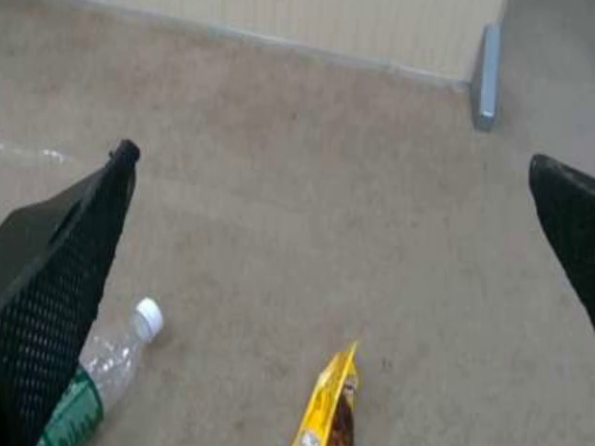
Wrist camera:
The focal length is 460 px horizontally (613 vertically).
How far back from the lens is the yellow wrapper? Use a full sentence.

From the viewpoint of this photo, the yellow wrapper is 47.2 cm away.

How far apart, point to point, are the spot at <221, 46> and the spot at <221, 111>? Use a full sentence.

Taking depth into account, the spot at <221, 46> and the spot at <221, 111> are 20.0 cm apart.

